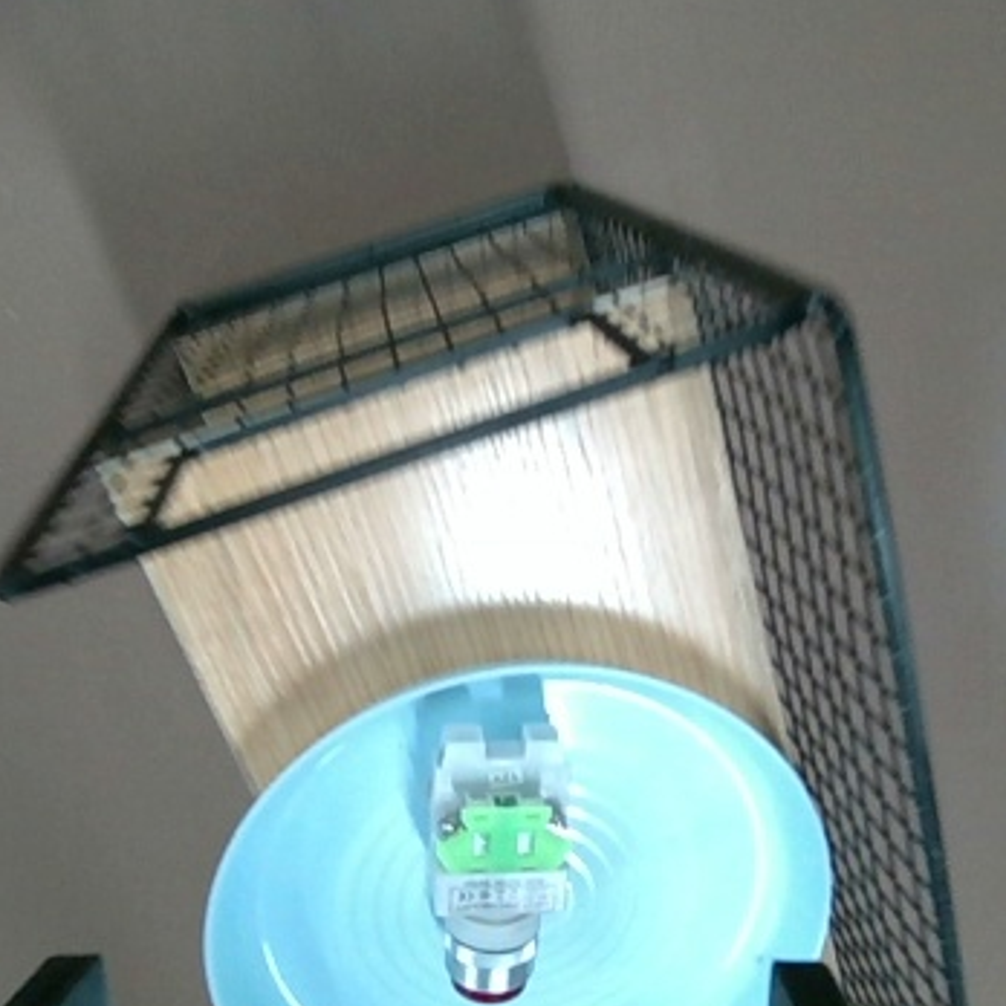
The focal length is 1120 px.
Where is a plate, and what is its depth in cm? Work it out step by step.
Pixel: (703, 883)
Edge pixels: (206, 916), (828, 916)
Apparent span = 828 − 206 = 622 px
Actual span ≈ 18.2 cm
Distance from the camera = focal length × actual span / apparent span = 1120 × 18.2 / 622 = 32.8 cm
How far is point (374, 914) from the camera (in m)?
0.34
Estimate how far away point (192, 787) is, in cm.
49.4
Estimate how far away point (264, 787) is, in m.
0.29
